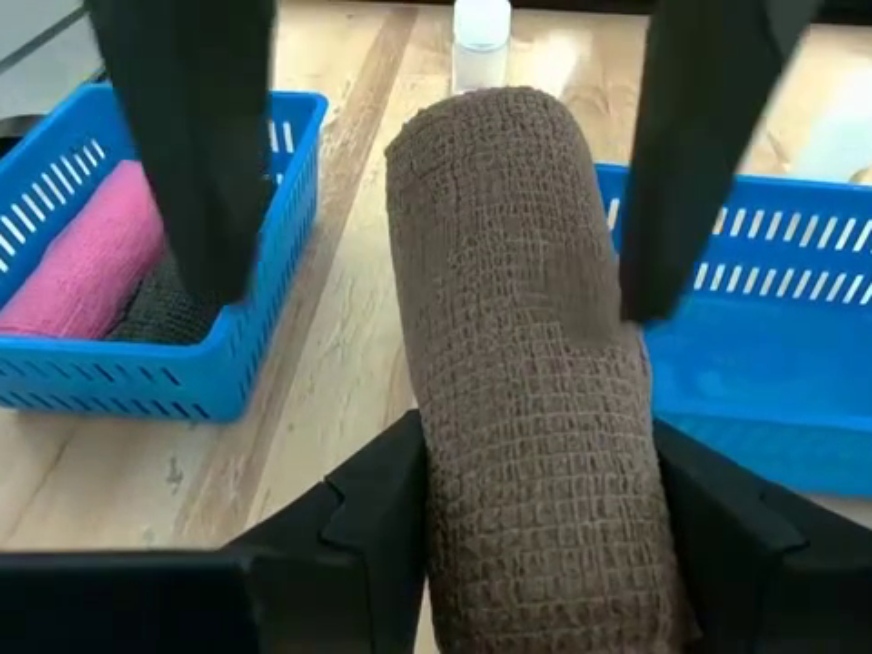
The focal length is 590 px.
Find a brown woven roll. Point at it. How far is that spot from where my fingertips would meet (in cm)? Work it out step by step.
Where the fingertips would meet: pixel (519, 431), depth ~ 10.9 cm
Brown woven roll: pixel (515, 311), depth ~ 8.8 cm
Forward = object depth - fingertip depth = 8.8 - 10.9 = -2.1 cm
Right of the fingertips ~ -0.3 cm
Down from the fingertips ~ -2.1 cm
Distance = sqrt(forward**2 + right**2 + down**2) = sqrt((-2.1)**2 + (-0.3)**2 + (-2.1)**2) = 3.0 cm
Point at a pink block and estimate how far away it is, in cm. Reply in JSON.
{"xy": [80, 264], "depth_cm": 21.7}
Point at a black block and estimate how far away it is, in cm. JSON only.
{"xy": [171, 311], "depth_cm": 20.4}
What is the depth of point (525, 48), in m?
0.425
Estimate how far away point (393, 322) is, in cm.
24.7
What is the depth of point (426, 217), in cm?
9.8
